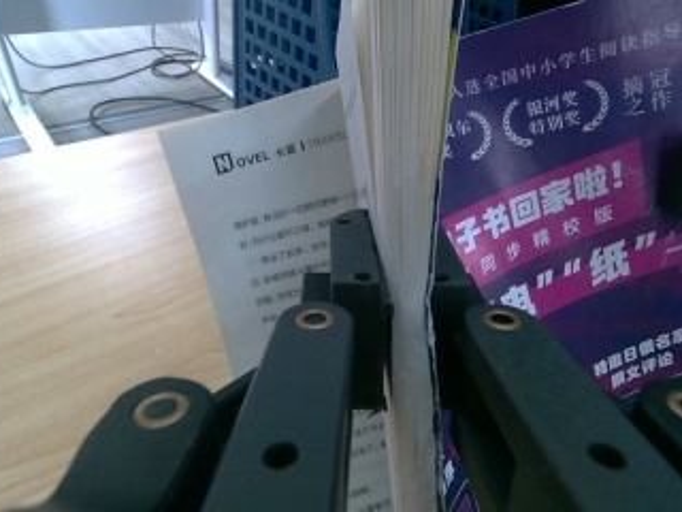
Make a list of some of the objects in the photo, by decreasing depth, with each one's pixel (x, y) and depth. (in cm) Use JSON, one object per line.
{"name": "black cable", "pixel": [190, 58], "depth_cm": 210.9}
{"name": "blue plastic basket", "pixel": [280, 45], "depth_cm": 37.6}

